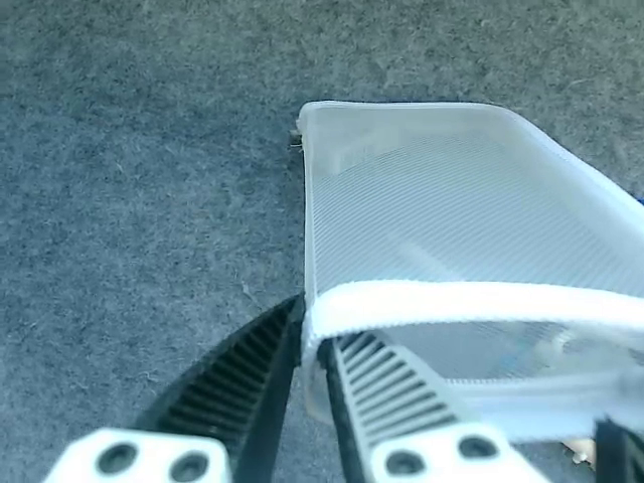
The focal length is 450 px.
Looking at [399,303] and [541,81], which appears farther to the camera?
[541,81]

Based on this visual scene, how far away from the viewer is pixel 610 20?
291 mm

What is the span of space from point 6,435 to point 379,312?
30.1 cm

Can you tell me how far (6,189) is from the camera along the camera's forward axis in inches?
11.59

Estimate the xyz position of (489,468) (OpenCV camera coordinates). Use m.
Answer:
(0.026, 0.035, 0.070)

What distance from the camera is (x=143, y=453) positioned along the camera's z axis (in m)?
0.073

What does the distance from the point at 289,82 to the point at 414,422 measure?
0.253m

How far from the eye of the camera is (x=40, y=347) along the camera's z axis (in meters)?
0.289

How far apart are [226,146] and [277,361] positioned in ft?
0.702

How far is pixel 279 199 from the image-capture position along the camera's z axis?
0.950 ft

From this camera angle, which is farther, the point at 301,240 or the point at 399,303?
the point at 301,240

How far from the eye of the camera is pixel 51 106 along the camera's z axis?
0.297 metres

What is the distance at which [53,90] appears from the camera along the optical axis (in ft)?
0.976

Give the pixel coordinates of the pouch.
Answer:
(443, 222)

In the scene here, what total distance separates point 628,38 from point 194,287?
31.9 centimetres

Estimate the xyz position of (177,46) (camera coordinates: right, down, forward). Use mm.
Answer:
(-94, -125, 297)

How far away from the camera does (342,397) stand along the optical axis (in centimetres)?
9.2

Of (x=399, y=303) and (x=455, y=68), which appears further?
(x=455, y=68)
